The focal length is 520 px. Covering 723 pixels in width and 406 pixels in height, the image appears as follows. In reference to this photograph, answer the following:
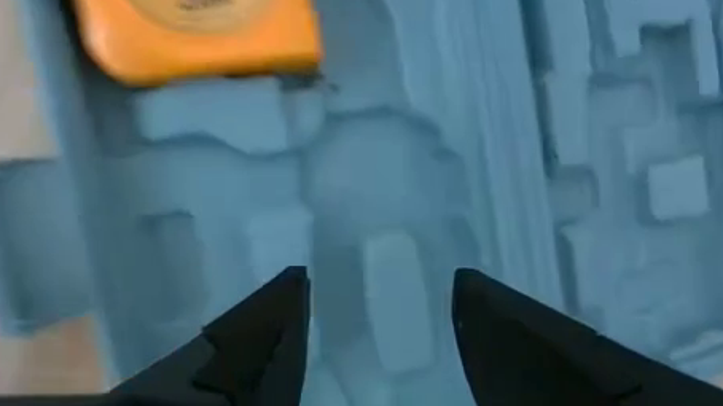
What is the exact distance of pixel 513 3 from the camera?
16.6cm

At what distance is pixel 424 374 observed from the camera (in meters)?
0.17

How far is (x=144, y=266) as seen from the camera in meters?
0.14

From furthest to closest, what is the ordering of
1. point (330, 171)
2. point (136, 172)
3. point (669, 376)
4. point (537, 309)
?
point (330, 171) → point (136, 172) → point (537, 309) → point (669, 376)

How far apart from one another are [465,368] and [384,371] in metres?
0.07

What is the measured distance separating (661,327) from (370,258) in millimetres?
119

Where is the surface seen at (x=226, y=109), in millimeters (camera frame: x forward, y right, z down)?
(144, -38, -26)

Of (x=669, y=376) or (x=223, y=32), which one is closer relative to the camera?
(x=669, y=376)

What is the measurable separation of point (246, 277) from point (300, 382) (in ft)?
0.21

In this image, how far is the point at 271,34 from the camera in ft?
0.45

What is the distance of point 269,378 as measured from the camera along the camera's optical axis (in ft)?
0.23

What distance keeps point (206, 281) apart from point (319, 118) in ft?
0.20

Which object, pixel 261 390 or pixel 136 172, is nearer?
pixel 261 390

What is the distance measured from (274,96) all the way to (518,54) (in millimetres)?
80

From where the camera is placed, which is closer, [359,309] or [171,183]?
[171,183]

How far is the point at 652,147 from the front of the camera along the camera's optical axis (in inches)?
7.78

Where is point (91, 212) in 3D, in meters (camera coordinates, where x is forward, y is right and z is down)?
(0.131, -0.070, 0.002)

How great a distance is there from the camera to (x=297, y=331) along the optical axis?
0.287 ft

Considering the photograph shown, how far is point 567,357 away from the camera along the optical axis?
0.07 metres

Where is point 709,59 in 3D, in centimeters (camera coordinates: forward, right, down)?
(19.7, 13.1, -5.4)

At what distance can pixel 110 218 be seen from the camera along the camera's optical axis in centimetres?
13.6

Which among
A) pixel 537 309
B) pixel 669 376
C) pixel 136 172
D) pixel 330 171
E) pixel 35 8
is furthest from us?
pixel 330 171

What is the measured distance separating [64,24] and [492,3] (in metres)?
0.12
